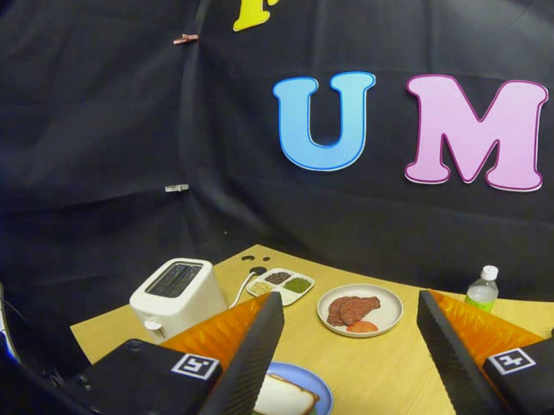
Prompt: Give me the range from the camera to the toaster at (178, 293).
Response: 0.510 meters

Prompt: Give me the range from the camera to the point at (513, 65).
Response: 0.386 meters

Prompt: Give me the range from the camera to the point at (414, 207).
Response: 0.664 meters

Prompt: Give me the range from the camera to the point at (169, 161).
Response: 1.182 meters

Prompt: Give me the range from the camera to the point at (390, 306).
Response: 0.599 meters

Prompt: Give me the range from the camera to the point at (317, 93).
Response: 0.749 meters

